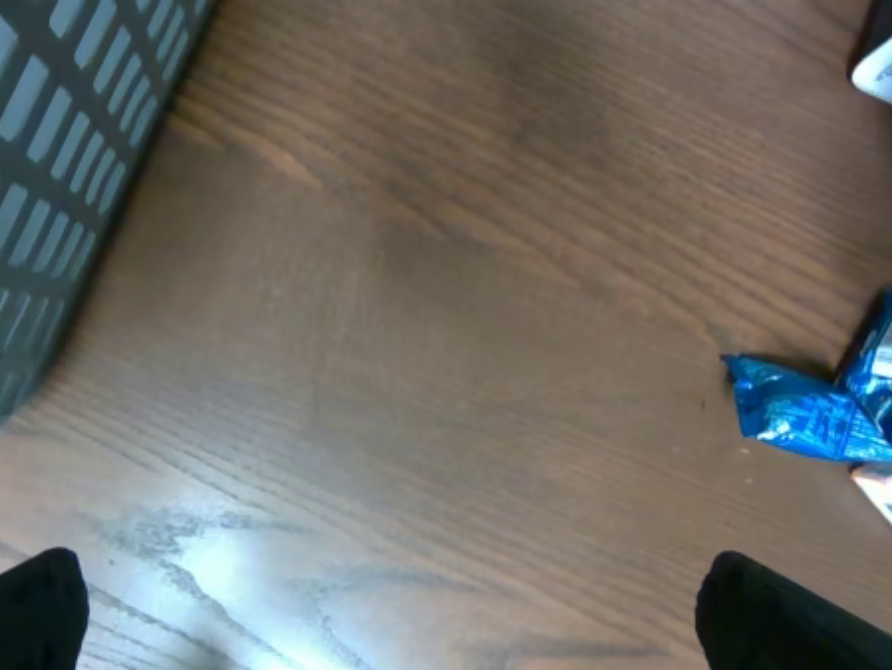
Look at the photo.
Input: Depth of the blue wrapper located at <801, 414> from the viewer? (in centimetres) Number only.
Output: 35.2
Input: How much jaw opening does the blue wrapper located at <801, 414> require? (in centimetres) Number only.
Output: 4.1
